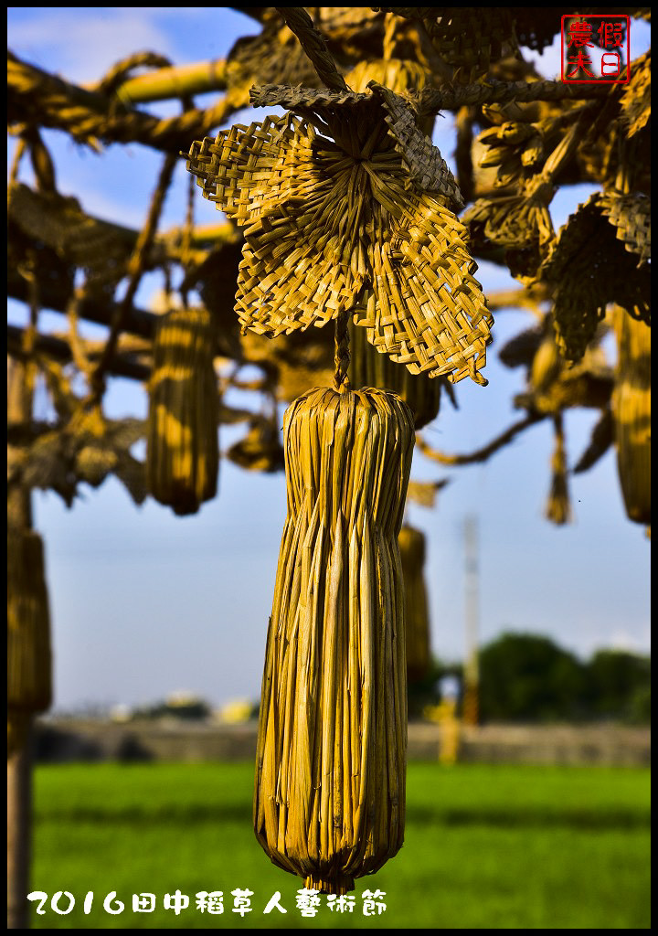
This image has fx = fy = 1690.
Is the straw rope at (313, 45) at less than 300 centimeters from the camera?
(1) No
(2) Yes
(2)
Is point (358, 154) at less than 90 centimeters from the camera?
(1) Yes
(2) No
(2)
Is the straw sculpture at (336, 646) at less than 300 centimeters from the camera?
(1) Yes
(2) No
(1)
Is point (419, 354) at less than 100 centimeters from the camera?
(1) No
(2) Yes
(1)
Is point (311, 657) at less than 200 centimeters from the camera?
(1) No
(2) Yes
(2)
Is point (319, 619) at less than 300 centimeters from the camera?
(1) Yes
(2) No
(1)
